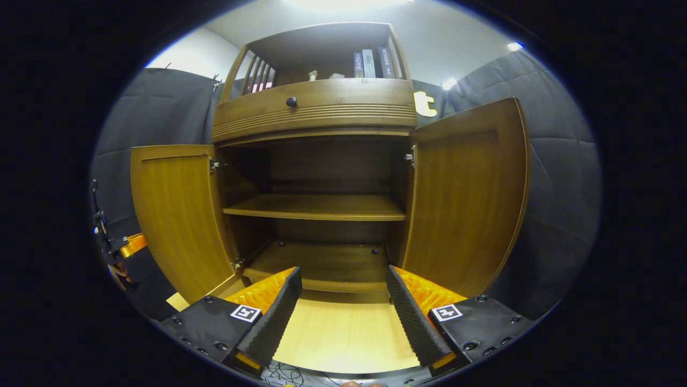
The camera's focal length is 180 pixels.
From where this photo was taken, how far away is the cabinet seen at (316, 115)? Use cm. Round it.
That's 34 cm.
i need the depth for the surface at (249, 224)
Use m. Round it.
It's 0.61 m away.
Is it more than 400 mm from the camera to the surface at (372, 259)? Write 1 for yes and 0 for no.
1
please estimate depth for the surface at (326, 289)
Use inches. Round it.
Maybe 20 in.
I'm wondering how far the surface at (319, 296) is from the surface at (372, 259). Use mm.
Estimated: 279 mm.
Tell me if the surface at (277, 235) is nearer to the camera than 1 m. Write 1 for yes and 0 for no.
1
